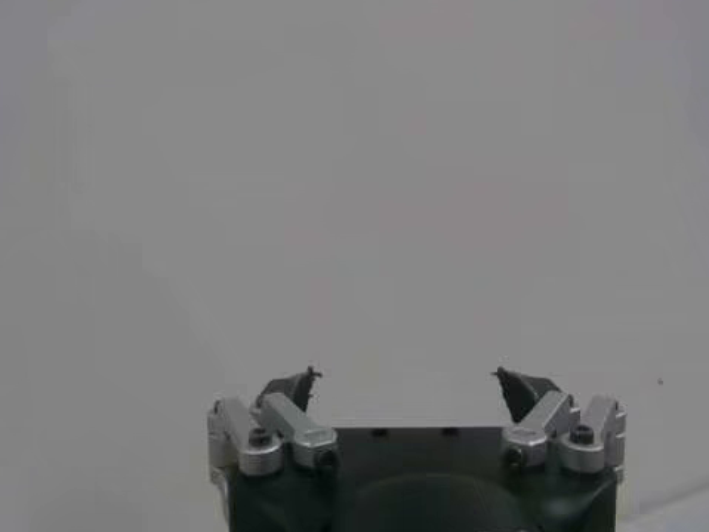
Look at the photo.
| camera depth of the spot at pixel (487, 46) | 46.8 centimeters |
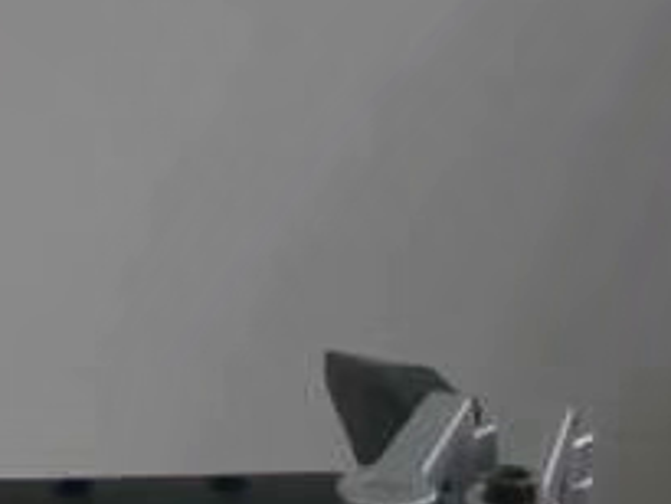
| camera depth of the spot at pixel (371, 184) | 59.2 centimeters |
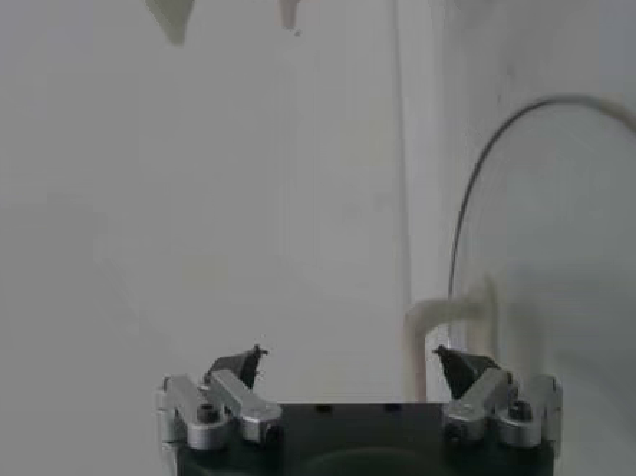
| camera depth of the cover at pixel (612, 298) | 19.1 centimeters |
